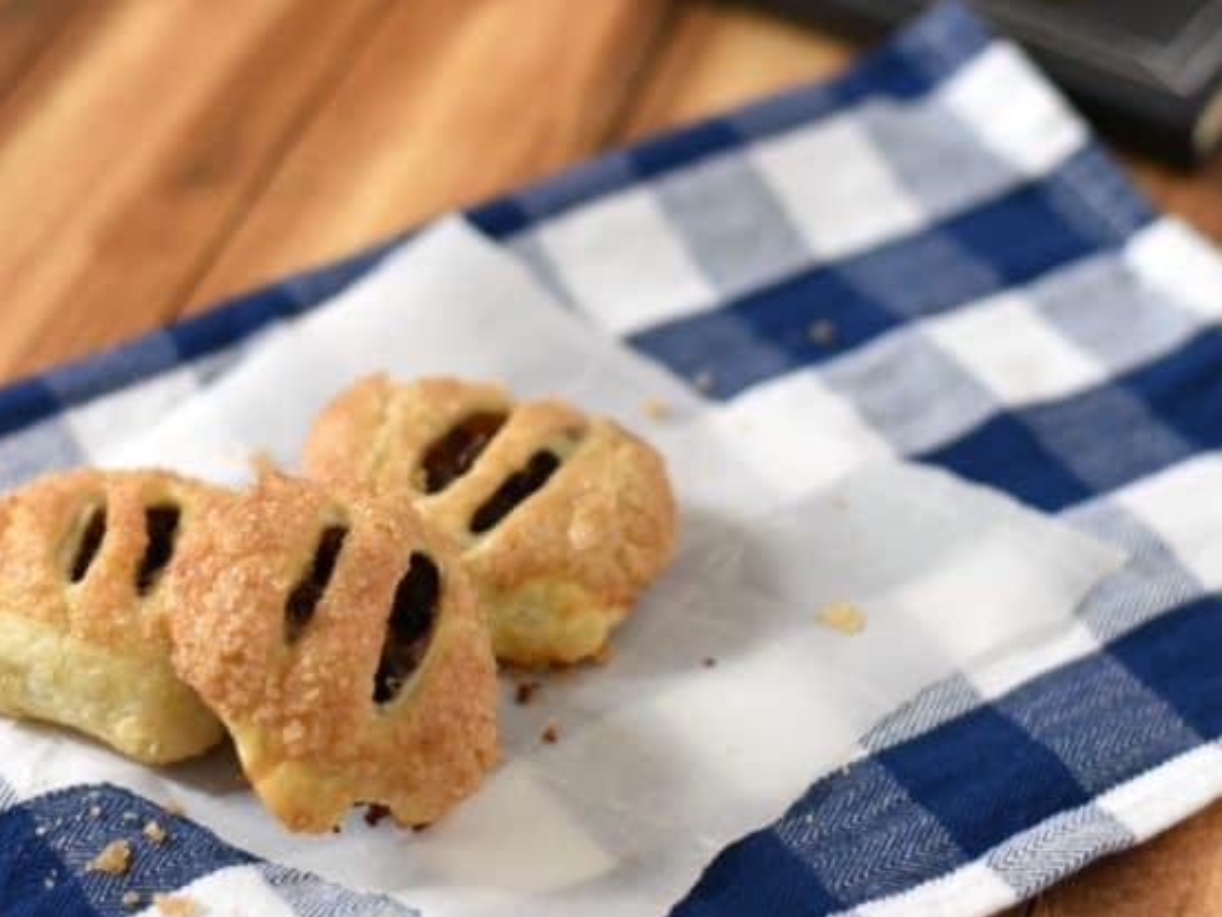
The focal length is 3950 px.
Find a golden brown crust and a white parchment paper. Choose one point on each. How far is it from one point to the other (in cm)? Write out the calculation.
Golden brown crust: pixel (499, 508), depth ≈ 78.6 cm
White parchment paper: pixel (654, 692), depth ≈ 77.7 cm
Difference in the image plane ≈ 4.7 cm
Depth difference = 78.6 - 77.7 = 0.9 cm
Total distance = sqrt(difference in the image plane^2 + depth difference^2) = sqrt(4.7^2 + 0.9^2) = 4.8 cm
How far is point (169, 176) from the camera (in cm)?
92.5
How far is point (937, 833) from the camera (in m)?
0.760
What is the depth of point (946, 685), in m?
0.784
